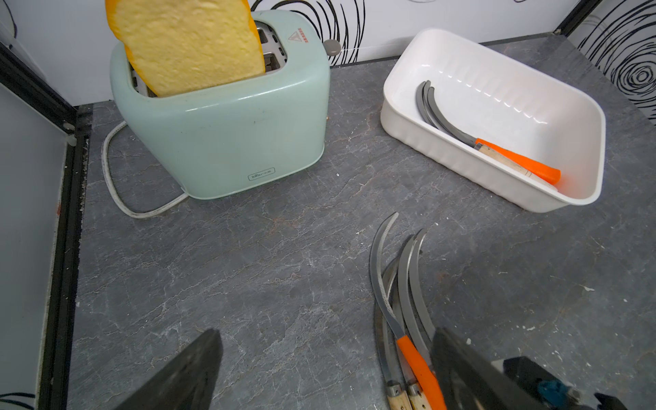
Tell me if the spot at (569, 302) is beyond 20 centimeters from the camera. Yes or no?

Yes

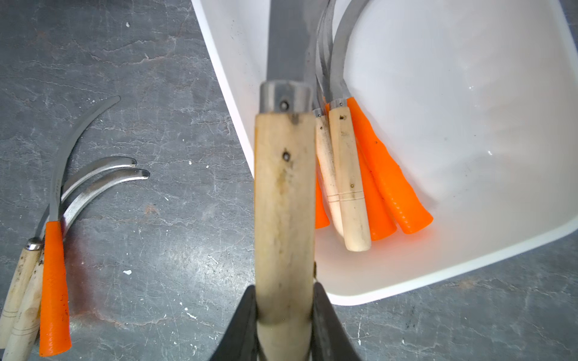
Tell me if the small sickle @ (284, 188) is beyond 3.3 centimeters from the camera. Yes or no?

Yes

